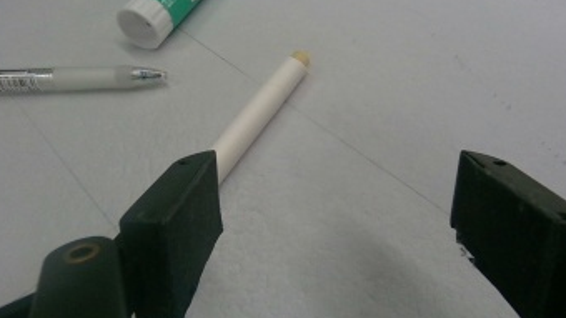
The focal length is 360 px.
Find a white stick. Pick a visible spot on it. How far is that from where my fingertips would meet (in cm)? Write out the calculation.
Where the fingertips would meet: pixel (332, 175), depth ~ 11.2 cm
White stick: pixel (260, 109), depth ~ 16.1 cm
Ahead = object depth - fingertip depth = 16.1 - 11.2 = 4.9 cm
Right of the fingertips ~ -2.8 cm
Down from the fingertips ~ -2.7 cm
Straight-line distance = sqrt(ahead**2 + right**2 + down**2) = sqrt(4.9**2 + (-2.8)**2 + (-2.7)**2) = 6.3 cm
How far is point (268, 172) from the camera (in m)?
0.154
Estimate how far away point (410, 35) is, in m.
0.208
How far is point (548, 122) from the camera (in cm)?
17.0
